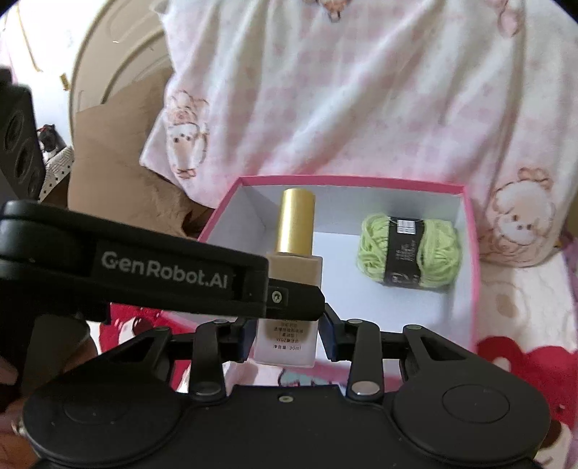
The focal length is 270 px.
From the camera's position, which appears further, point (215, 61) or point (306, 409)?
point (215, 61)

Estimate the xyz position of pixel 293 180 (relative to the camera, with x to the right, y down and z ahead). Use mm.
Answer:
(10, -84, 316)

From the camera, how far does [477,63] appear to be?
166mm

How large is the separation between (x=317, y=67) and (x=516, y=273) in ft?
1.165

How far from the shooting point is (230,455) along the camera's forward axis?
0.123 feet

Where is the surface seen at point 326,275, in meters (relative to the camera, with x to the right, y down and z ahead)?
(0.052, 0.032, 0.344)

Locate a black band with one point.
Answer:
(408, 253)

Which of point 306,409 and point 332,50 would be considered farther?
point 332,50

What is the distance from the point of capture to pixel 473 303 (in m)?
0.174

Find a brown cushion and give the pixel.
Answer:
(119, 180)

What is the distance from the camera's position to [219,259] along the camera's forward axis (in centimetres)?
7.2

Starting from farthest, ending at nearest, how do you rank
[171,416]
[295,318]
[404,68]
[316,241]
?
[316,241], [404,68], [295,318], [171,416]

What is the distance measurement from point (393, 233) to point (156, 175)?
39.4cm

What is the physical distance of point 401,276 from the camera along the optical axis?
0.263m

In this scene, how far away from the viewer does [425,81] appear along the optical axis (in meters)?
0.209

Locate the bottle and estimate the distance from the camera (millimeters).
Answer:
[291,269], 143 millimeters

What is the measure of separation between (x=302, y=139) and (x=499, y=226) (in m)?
0.261

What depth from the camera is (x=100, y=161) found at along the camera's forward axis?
495 millimetres

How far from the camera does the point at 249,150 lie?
33.8 centimetres

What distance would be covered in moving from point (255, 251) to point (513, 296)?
36.7 cm
